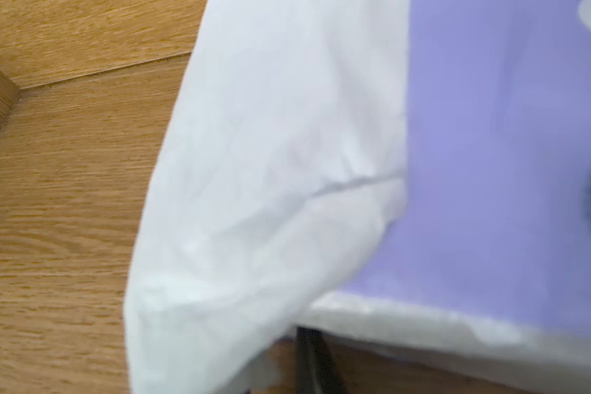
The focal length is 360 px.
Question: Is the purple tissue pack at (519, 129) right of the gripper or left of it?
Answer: Right

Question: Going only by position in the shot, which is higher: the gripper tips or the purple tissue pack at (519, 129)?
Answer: The purple tissue pack at (519, 129)

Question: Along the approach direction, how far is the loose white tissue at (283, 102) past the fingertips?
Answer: 1.3 cm

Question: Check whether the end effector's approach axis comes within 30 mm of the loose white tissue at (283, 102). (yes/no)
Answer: No

